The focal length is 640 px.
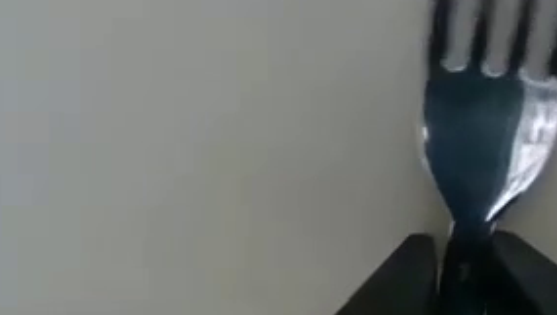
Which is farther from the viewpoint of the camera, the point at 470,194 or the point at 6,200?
the point at 6,200

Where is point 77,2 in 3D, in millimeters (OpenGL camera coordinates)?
(-31, 25, -110)

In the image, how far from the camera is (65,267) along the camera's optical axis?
12.0 cm

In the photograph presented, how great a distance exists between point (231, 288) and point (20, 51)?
0.05m

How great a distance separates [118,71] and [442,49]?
53mm

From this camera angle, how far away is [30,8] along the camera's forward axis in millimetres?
111

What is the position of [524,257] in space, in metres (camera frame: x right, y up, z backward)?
(0.036, -0.015, -0.090)

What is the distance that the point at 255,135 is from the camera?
10.9cm

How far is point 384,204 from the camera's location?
0.11 meters

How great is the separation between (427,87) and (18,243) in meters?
0.08

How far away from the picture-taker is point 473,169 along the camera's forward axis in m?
0.10

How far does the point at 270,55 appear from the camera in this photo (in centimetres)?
10.5

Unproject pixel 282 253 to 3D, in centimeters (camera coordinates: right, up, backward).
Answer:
(0.1, -1.6, -11.2)

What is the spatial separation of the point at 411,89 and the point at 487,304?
3.7cm

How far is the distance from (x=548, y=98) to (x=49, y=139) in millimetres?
83

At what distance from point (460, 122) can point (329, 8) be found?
2.7 cm

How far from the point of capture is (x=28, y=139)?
11.6 centimetres

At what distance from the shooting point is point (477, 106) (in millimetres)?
97

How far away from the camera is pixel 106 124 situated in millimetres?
113
